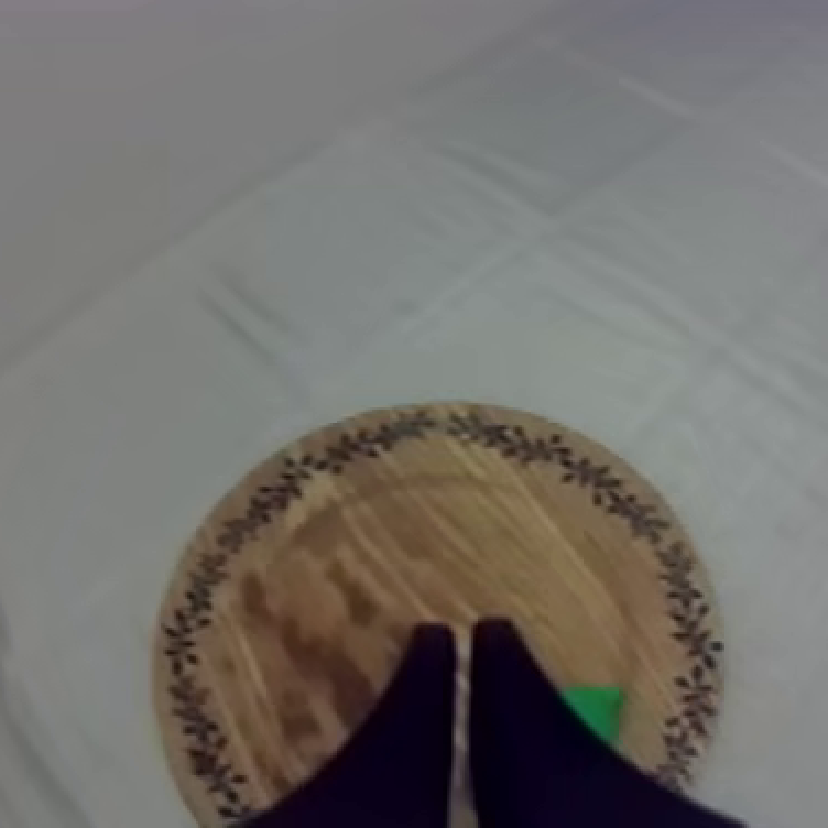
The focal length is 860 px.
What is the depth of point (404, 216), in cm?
68.8
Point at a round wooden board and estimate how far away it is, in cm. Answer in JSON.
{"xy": [445, 514], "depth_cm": 53.0}
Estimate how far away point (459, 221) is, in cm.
68.0
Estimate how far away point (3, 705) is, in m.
0.477
